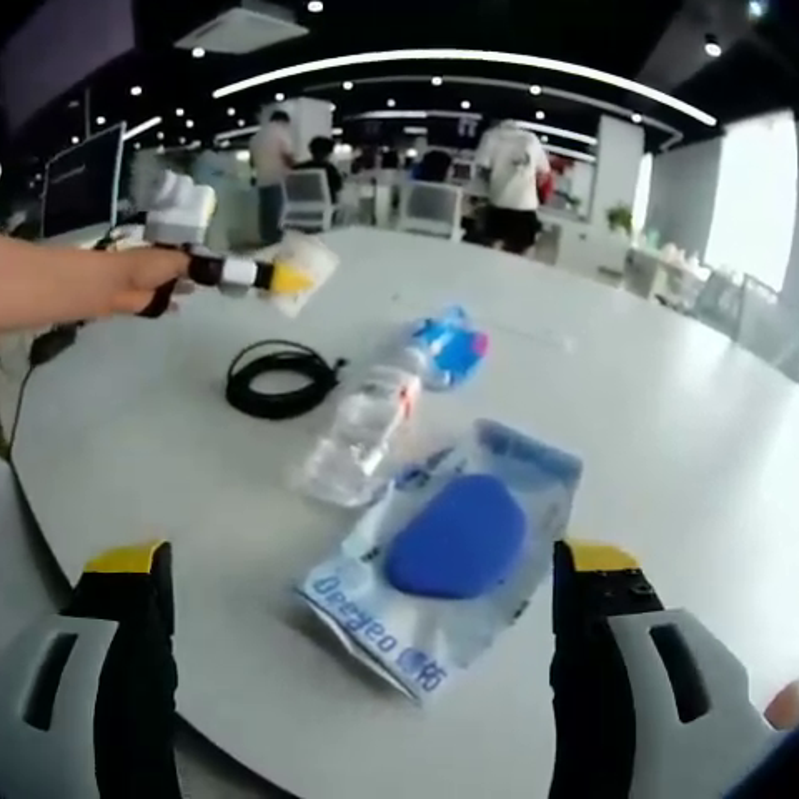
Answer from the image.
1. When the blue-and-white packet is the comparison point, does the bottle sit closer to the camera or farther from it?
Farther
2. To get the bottle onto the blue-and-white packet, is the required image direction down or up?
Down
3. Can you confirm whether the bottle is narrower than 0.1 metres?
Yes
